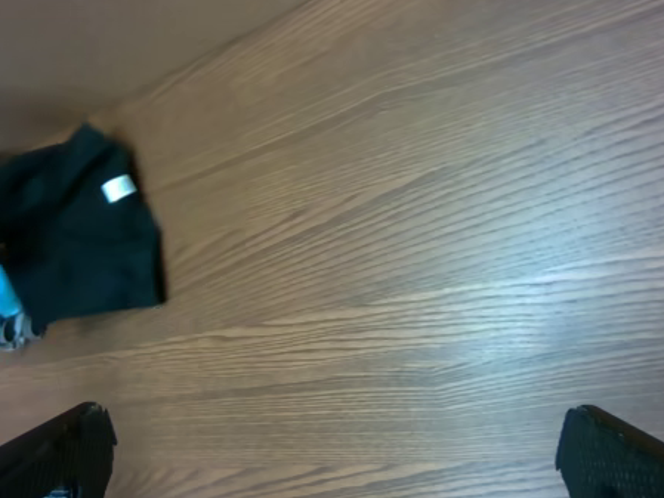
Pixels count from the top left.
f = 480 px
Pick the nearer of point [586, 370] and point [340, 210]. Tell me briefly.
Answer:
In the comparison between point [586, 370] and point [340, 210], the closer to the camera is point [586, 370].
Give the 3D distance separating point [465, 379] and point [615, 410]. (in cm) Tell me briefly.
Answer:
Measured point to point, point [465, 379] and point [615, 410] are 12.5 cm apart.
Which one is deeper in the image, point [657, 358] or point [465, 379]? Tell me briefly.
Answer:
Comparing point [657, 358] and point [465, 379], the more distant object is point [465, 379].
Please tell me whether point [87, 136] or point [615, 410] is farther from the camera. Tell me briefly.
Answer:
When point [87, 136] and point [615, 410] are compared by camera distance, the farther is point [87, 136].
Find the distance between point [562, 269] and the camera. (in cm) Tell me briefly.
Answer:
The depth of point [562, 269] is 42.3 cm.
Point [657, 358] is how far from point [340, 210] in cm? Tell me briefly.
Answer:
The segment joining point [340, 210] and point [657, 358] has a length of 32.4 cm.
